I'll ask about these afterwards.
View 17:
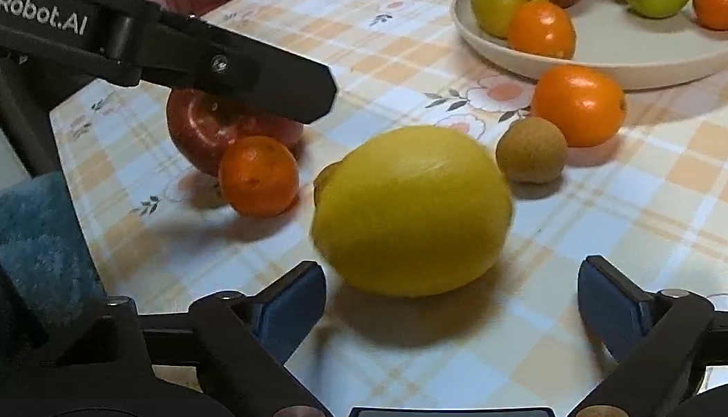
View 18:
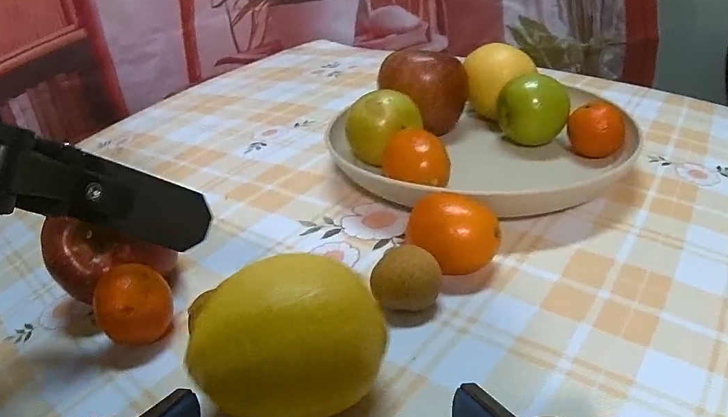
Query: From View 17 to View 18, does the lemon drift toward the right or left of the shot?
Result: Left
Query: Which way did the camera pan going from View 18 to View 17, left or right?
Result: Left
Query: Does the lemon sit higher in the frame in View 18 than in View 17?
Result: No
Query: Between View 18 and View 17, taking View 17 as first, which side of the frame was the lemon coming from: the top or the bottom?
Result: The top
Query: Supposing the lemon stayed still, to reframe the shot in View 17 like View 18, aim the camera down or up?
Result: Up
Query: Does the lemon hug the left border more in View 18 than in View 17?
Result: Yes
